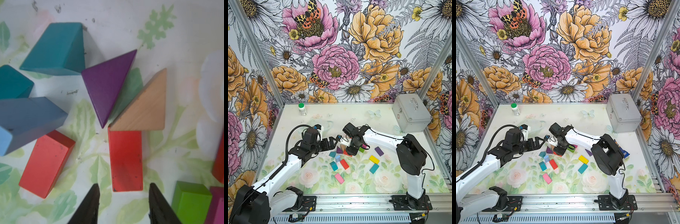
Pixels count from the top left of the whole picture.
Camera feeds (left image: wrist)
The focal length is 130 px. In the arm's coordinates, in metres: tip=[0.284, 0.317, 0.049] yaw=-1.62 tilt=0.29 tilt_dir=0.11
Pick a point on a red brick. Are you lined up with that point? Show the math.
Red brick: at (125, 158)
Spot straight below the gripper: (125, 170)
Gap right in the picture ≈ -0.001 m
Gap up in the picture ≈ 0.011 m
Picture right, in the arm's axes = (cos(yaw), sin(yaw)) = (cos(-1.62), sin(-1.62)) = (-0.049, -0.999)
Picture up, in the arm's axes = (-sin(yaw), cos(yaw)) = (0.999, -0.049)
Move = gap right * picture right + gap up * picture up = -0.001 * (-0.049, -0.999) + 0.011 * (0.999, -0.049) = (0.011, 0.000) m
Goal = tip + move = (0.284, 0.317) + (0.011, 0.000) = (0.295, 0.317) m
Distance to move = sqrt(0.011^2 + 0.000^2) = 0.011 m
Lined up (within 0.02 m)? 0.011 < 0.02, so yes
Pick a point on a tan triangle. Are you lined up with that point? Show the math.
Tan triangle: at (143, 108)
Spot straight below the gripper: (125, 170)
Gap right in the picture ≈ 0.013 m
Gap up in the picture ≈ 0.056 m
Picture right, in the arm's axes = (cos(yaw), sin(yaw)) = (cos(-1.62), sin(-1.62)) = (-0.049, -0.999)
Picture up, in the arm's axes = (-sin(yaw), cos(yaw)) = (0.999, -0.049)
Move = gap right * picture right + gap up * picture up = 0.013 * (-0.049, -0.999) + 0.056 * (0.999, -0.049) = (0.055, -0.016) m
Goal = tip + move = (0.284, 0.317) + (0.055, -0.016) = (0.339, 0.301) m
Distance to move = sqrt(0.055^2 + (-0.016)^2) = 0.057 m
Lined up (within 0.02 m)? 0.057 >= 0.02, so no
